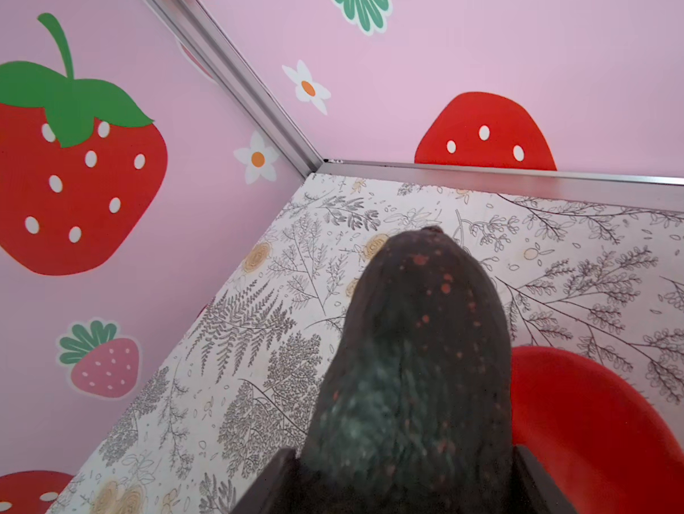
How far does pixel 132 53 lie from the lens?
1.441 ft

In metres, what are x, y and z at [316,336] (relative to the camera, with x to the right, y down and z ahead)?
(-0.018, 0.060, 0.321)

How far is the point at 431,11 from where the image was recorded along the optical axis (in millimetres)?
255

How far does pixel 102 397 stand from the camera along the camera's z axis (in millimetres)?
488

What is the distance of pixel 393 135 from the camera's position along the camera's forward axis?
1.299ft

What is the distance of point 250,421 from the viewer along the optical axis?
0.312 m

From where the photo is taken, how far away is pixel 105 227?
0.457m

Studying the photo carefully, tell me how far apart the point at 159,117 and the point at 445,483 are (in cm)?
48.8

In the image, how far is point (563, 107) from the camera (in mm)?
239

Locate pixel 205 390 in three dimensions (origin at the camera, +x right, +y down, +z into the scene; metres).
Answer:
(-0.118, 0.112, 0.371)

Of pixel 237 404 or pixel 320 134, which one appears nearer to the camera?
pixel 237 404

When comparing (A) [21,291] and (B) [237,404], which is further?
(A) [21,291]

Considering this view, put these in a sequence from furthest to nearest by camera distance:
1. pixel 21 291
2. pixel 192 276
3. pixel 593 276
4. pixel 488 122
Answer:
pixel 192 276 > pixel 21 291 > pixel 488 122 > pixel 593 276

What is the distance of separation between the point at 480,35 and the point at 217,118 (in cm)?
35.2

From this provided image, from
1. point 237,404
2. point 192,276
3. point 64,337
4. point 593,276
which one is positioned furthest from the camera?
point 192,276

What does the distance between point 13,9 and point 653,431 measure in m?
0.540

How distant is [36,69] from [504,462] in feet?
1.624

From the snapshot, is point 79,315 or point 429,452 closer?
point 429,452

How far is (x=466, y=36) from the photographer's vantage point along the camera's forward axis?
25.1 cm

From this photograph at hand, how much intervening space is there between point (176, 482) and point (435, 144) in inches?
13.57

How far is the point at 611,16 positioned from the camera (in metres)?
0.181

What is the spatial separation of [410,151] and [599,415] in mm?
314

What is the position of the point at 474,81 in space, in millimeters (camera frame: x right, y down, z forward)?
(101, -124, 275)
